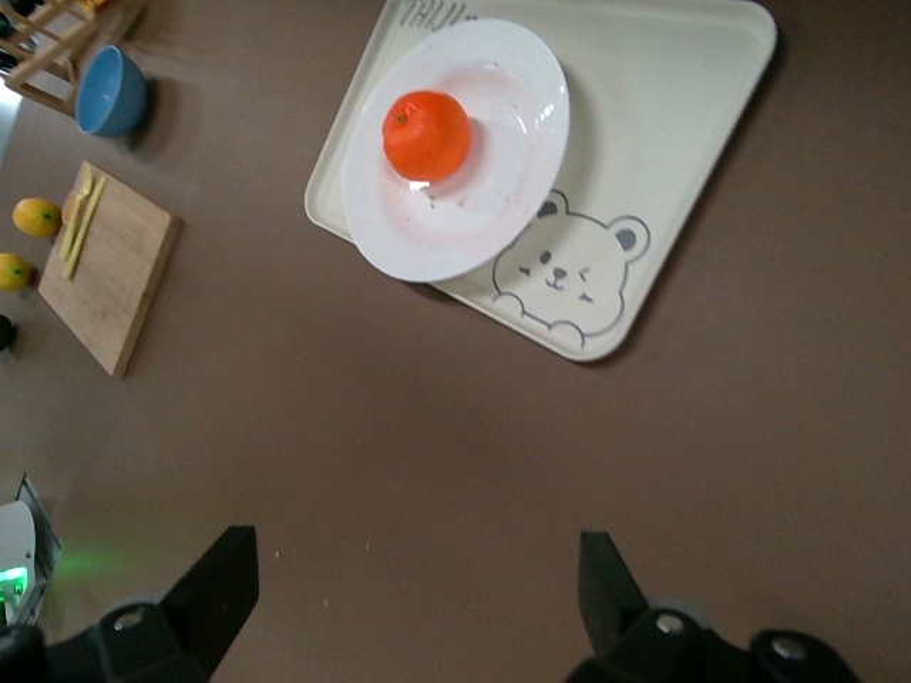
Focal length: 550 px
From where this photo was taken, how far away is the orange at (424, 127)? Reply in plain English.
In this image, the depth of the orange at (424, 127) is roughly 17.4 inches.
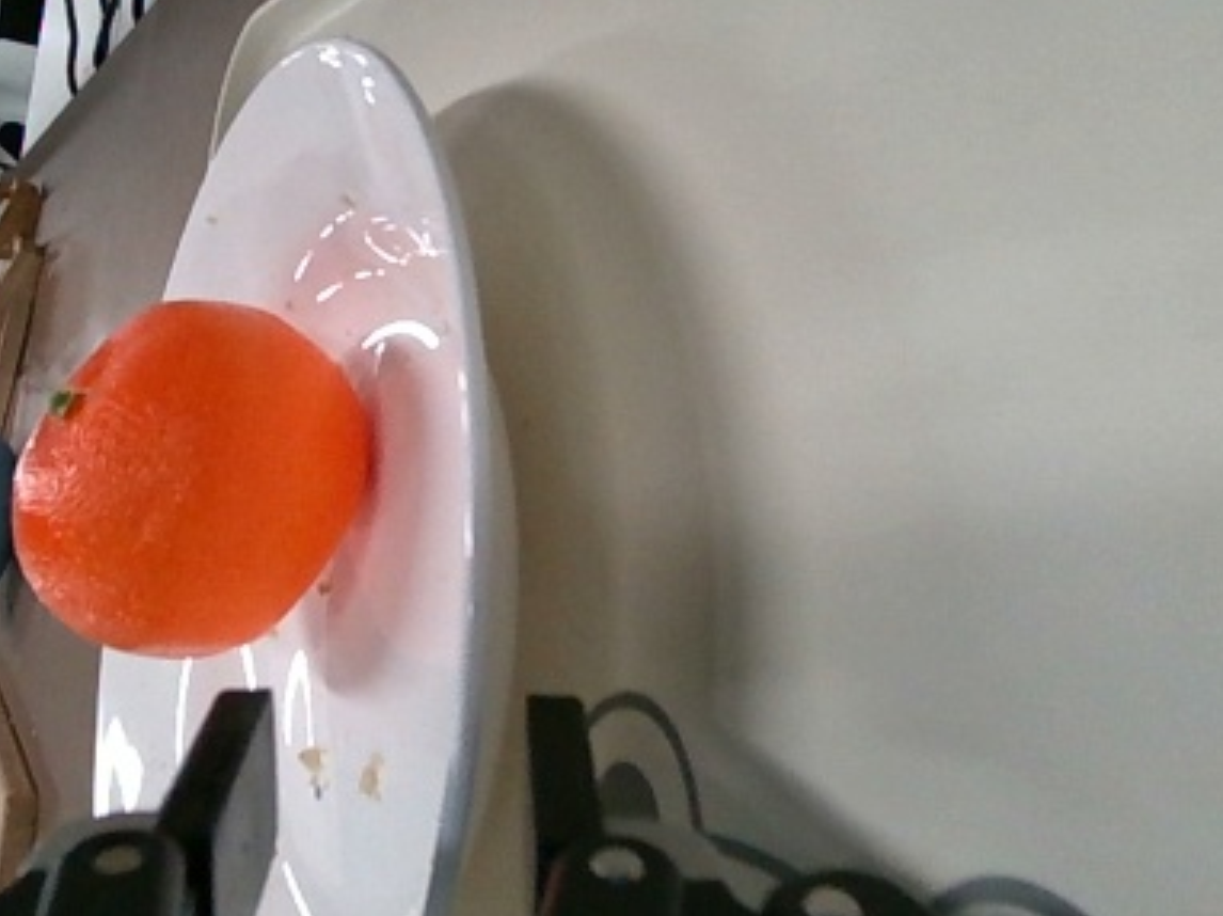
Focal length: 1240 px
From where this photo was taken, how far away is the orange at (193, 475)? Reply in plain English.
In this image, the depth of the orange at (193, 475) is roughly 8.8 inches.
